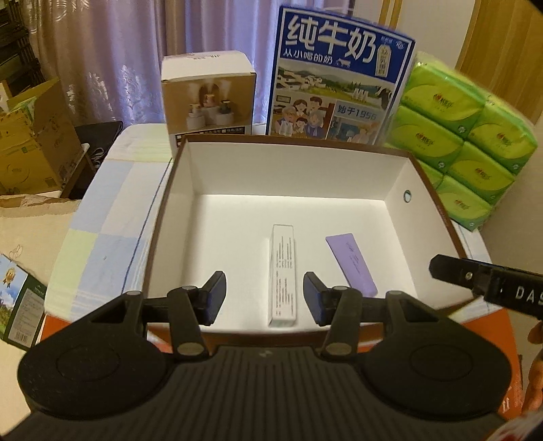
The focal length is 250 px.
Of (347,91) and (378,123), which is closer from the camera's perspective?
(347,91)

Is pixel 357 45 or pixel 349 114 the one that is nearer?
pixel 357 45

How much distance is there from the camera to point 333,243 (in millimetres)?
359

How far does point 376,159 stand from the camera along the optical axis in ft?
1.148

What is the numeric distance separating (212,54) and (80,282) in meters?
0.398

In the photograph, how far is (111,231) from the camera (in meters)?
0.336

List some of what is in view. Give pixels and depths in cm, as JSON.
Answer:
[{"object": "desk", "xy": [102, 217], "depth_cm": 35.0}, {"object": "small brown carton", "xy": [208, 98], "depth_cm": 31.9}, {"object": "long narrow carton", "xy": [283, 271], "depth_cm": 28.8}, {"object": "open white box", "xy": [390, 176], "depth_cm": 38.0}, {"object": "lilac tube", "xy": [352, 263], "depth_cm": 33.6}, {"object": "milk case", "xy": [339, 77], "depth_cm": 36.5}]

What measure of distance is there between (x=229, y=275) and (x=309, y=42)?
367mm

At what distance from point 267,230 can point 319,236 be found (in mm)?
79

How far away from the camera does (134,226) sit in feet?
1.144

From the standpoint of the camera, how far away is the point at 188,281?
1.012 feet

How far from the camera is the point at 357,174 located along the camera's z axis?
37.5 cm

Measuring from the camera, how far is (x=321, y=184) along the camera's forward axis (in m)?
0.391

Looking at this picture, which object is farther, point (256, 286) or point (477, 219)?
point (477, 219)

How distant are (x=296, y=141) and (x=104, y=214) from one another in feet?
1.053

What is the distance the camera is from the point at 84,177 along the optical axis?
0.999 meters

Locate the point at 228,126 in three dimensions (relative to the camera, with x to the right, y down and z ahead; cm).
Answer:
(-5.6, -13.6, 36.5)

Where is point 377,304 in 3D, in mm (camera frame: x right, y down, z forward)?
(45, 35, 89)
